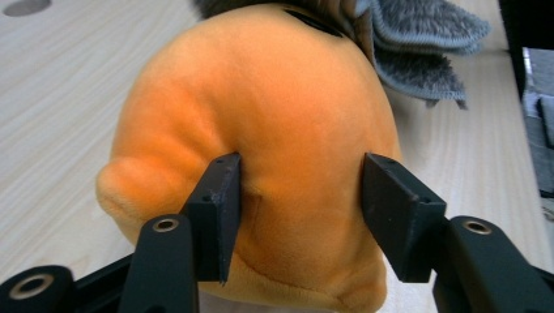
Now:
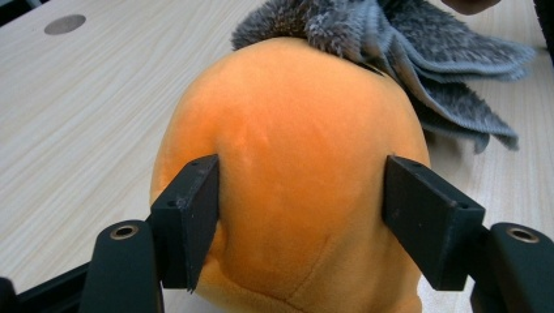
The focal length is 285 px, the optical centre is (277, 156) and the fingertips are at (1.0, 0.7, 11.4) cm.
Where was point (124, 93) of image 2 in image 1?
[97, 78]
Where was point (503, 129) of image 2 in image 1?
[452, 94]
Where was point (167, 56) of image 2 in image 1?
[144, 43]
